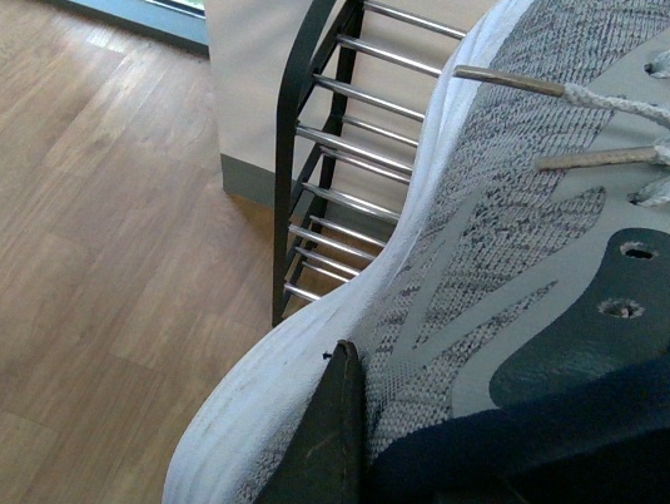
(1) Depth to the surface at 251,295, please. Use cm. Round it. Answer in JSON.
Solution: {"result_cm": 85}
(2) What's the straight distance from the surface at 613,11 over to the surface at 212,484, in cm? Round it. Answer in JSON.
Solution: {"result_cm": 15}
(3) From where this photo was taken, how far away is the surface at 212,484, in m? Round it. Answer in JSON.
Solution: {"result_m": 0.11}
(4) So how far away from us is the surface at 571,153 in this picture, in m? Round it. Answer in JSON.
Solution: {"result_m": 0.10}
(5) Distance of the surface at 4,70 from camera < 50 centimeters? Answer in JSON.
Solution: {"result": false}
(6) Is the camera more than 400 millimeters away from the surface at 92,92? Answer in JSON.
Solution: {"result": true}
